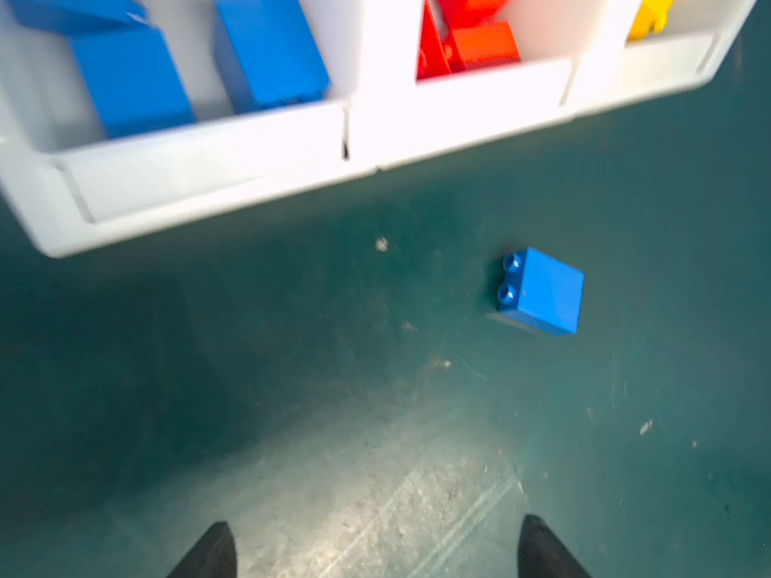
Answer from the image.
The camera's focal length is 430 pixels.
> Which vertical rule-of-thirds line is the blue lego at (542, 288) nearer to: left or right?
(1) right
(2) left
1
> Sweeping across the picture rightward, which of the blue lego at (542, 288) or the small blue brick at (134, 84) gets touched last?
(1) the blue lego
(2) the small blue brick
1
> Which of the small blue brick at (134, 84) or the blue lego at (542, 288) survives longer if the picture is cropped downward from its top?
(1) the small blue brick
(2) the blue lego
2
